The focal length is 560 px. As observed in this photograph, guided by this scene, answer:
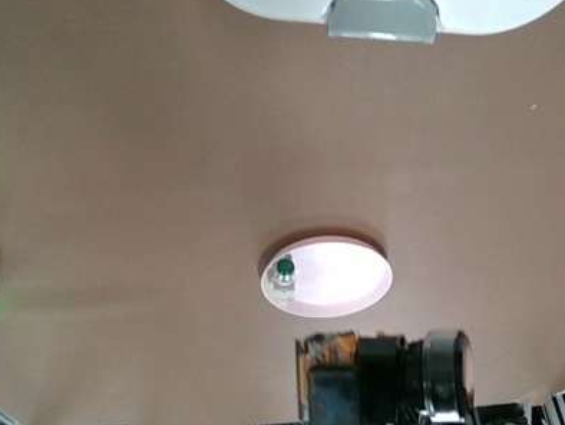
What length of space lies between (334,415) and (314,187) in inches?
14.88

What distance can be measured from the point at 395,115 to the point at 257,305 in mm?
385

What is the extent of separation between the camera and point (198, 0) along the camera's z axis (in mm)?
477

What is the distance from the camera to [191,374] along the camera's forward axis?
1001mm

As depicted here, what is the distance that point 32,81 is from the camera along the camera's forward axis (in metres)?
0.535

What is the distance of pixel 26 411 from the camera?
110.4 centimetres

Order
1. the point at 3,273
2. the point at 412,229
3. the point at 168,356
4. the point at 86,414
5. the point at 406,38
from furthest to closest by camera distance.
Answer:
the point at 86,414, the point at 168,356, the point at 3,273, the point at 412,229, the point at 406,38

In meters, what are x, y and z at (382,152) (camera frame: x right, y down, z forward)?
(0.109, -0.065, 0.605)

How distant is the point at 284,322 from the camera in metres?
0.869

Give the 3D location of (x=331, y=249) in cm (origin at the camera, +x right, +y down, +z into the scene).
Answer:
(6.5, 4.8, 71.7)

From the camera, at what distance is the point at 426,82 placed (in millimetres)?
537

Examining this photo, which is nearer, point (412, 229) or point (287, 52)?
point (287, 52)

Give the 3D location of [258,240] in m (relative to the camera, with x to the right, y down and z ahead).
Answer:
(-0.029, 0.036, 0.717)

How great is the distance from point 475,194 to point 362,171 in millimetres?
148

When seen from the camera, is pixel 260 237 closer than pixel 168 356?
Yes

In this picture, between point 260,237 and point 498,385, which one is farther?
point 498,385

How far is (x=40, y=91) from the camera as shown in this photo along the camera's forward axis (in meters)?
0.543

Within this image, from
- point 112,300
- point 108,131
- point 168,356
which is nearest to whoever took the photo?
point 108,131

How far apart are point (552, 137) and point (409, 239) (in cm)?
21.8

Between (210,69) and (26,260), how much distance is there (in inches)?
15.29

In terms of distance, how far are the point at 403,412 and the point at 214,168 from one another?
0.393 m

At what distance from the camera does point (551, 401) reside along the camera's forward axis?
3.739 ft

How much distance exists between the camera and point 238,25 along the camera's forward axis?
49.3cm
